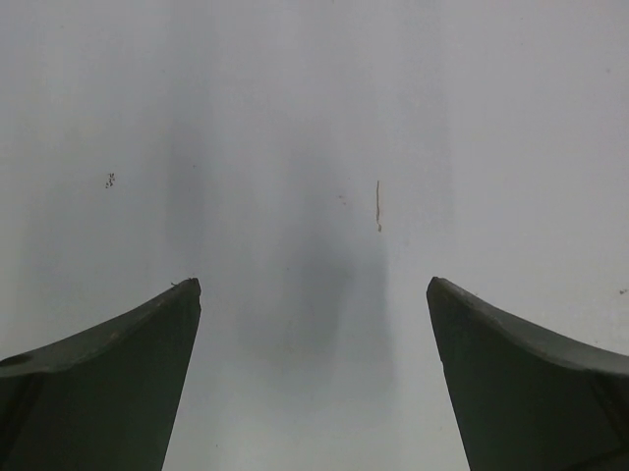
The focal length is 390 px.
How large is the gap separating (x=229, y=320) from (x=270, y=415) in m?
0.049

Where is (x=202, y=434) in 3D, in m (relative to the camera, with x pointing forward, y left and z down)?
(0.182, 0.055, 0.094)

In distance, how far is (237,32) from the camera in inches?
7.97

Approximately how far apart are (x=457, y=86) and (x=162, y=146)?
15.4 cm

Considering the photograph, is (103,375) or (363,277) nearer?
(103,375)

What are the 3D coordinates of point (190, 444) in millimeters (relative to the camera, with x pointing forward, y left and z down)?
(182, 61, 99)

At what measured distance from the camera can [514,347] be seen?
88mm

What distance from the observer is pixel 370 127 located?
0.194 m

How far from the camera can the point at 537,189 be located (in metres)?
0.187

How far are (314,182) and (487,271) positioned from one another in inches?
3.74

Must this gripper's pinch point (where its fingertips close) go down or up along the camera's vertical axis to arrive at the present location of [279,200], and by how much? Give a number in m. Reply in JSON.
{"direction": "up", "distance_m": 0.037}

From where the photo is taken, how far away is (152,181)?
0.644 ft

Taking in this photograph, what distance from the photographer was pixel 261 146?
0.641ft

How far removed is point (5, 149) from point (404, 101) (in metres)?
0.211

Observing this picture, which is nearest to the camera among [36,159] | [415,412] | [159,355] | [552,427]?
[552,427]

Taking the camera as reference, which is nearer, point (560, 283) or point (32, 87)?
point (560, 283)

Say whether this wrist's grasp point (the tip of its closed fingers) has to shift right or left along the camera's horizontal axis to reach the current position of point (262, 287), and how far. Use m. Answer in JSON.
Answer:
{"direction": "left", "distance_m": 0.025}

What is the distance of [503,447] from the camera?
0.085m

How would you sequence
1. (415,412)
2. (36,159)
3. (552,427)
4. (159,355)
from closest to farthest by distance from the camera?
(552,427), (159,355), (415,412), (36,159)

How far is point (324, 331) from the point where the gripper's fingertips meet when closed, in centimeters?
4.5

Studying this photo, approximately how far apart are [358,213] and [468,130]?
0.070 metres

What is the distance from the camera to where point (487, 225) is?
186 mm

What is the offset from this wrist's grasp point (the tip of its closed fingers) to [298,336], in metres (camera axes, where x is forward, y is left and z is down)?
(0.036, 0.008, 0.029)

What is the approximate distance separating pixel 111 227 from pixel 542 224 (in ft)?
0.703

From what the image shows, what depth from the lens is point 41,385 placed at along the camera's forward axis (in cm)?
6.1

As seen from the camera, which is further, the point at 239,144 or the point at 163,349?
the point at 239,144

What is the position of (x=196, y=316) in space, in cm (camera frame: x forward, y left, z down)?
(14.0, 4.5, 2.9)
